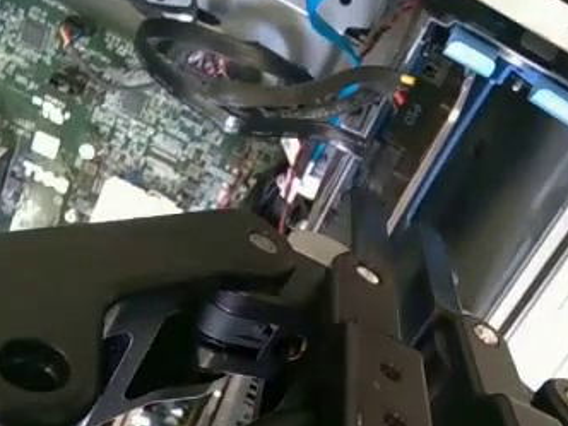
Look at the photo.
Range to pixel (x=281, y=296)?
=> Roughly 11.0 cm from the viewpoint.
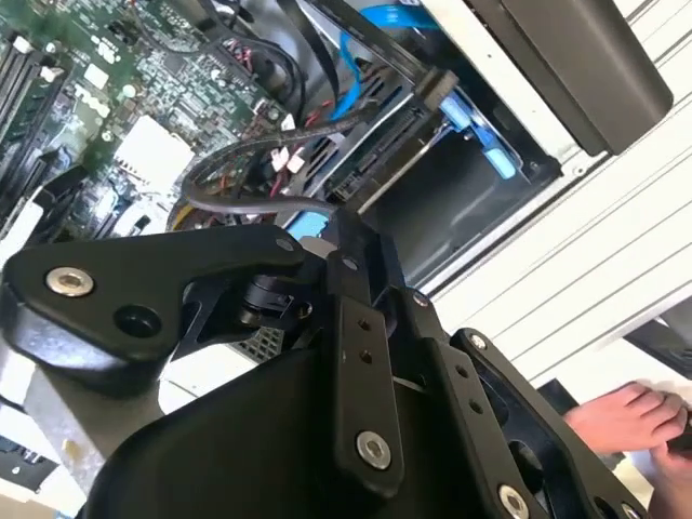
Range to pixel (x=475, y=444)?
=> Roughly 7.5 cm from the viewpoint.
